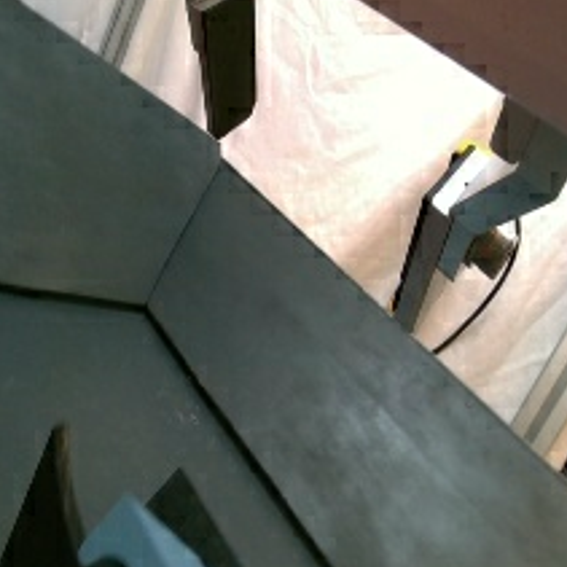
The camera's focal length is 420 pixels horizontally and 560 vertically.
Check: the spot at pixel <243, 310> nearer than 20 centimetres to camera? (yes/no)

no

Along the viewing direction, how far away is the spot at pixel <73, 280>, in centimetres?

approximately 41.0 centimetres

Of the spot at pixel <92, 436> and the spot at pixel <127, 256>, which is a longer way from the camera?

the spot at pixel <127, 256>

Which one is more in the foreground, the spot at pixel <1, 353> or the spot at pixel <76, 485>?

the spot at pixel <76, 485>

